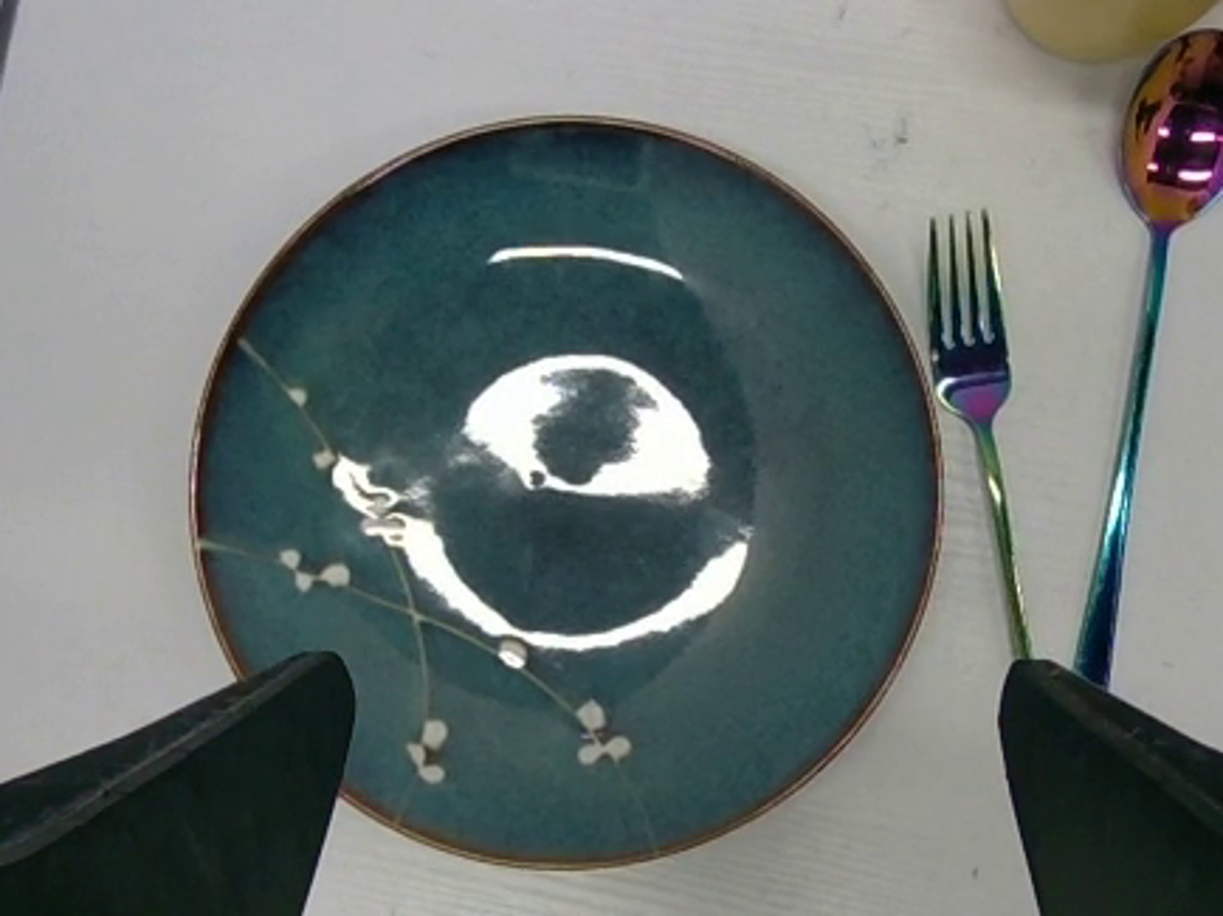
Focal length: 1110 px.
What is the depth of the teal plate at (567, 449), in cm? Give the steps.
Real span ~ 21.2 cm
Edge pixels: (328, 209), (816, 771)
Span in pixels = sqrt((816 - 328)**2 + (771 - 209)**2) = 744 px
Distance = focal length * real span / span in pixels = 1110 * 21.2 / 744 = 31.6 cm
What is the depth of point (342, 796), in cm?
30.7
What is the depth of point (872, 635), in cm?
31.1
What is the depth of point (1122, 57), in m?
0.331
